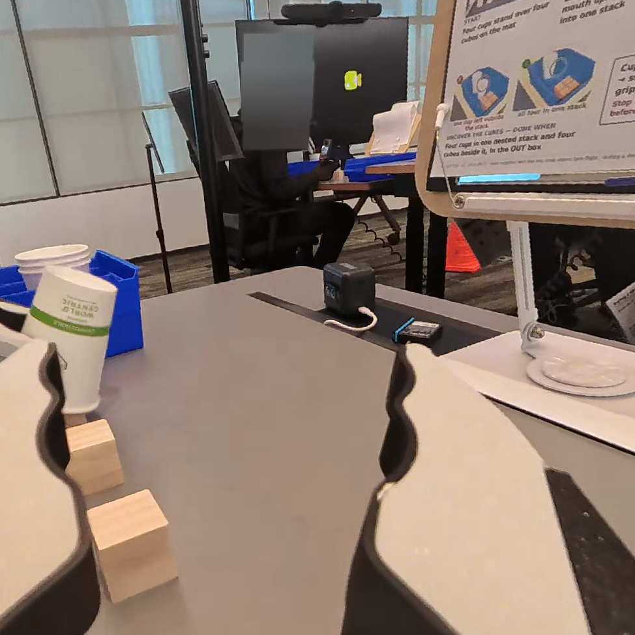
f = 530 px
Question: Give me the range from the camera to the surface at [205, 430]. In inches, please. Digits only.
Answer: 17.1

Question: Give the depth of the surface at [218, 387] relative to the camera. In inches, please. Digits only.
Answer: 20.6

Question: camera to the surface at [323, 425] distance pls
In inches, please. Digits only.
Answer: 17.4

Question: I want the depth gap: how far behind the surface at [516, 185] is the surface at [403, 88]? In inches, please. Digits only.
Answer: 187.4

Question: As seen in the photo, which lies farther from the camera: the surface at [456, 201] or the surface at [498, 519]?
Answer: surface at [456, 201]

